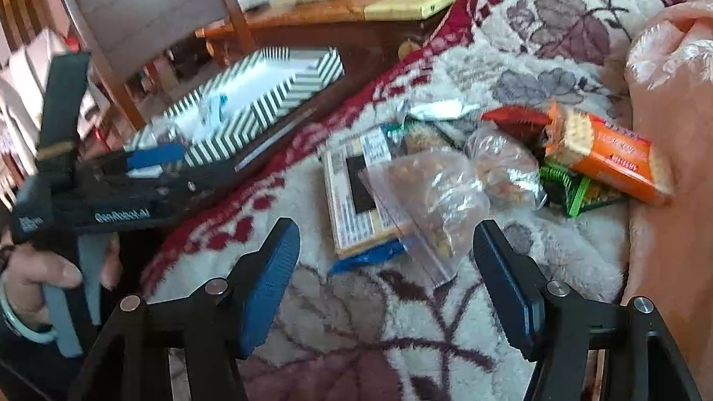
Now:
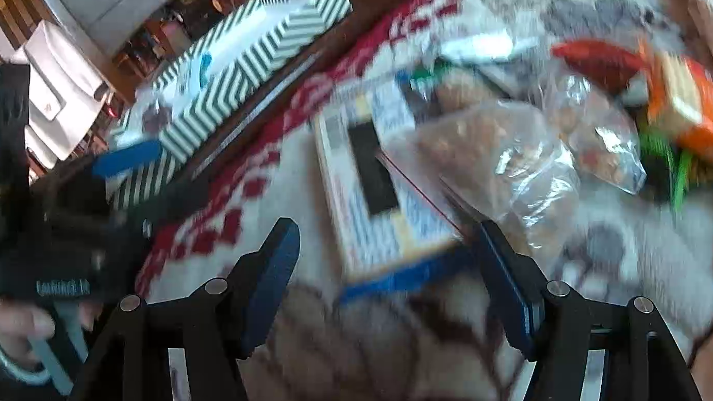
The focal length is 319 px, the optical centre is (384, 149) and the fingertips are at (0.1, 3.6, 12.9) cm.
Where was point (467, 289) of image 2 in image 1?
[419, 262]
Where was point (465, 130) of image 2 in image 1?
[418, 164]
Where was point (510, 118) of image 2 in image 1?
[446, 160]
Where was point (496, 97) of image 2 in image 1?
[444, 144]
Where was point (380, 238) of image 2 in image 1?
[361, 227]
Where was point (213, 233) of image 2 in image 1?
[225, 234]
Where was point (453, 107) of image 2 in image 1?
[415, 149]
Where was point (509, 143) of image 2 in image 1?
[443, 173]
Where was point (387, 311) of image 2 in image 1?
[366, 279]
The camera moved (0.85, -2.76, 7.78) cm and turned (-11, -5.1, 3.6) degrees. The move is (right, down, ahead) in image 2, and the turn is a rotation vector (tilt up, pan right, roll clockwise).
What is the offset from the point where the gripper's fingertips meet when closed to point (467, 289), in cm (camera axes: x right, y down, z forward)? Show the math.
Same point in image 1: (419, 262)
Lens distortion: large, but it has little effect on this depth
Without the rotation = (419, 262) rotated by (11, 5.1, -3.6) degrees = (451, 195)
Parallax in y = 195 − 289 = -94 px
Pixels from centre = 195 − 149 = 46 px
Depth = (focal length × move down − pixels from centre × move ahead) ÷ parallax = (319 × (-2.76) − 46 × 7.78) ÷ (-94) = (-880.44 − 357.88) ÷ (-94) = -1238.32 ÷ (-94) = 13.2 cm
Right of the camera ≈ 3.8 cm
Down from the camera ≈ 6.4 cm
Offset = (right, down, depth) − fingertips = (3.8, 6.4, 13.2) − (0.1, 3.6, 12.9) = (3.7, 2.8, 0.3) cm
Between the fingers? no
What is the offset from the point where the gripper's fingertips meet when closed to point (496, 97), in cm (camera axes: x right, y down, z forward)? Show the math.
Same point in image 1: (444, 144)
Lens distortion: too large to triangulate
Depth by eye ≈ 15.5 cm
Right of the camera ≈ 5.7 cm
Down from the camera ≈ -2.7 cm
Offset = (right, down, depth) − fingertips = (5.7, -2.7, 15.5) − (0.1, 3.6, 12.9) = (5.6, -6.3, 2.6) cm
Between the fingers? no
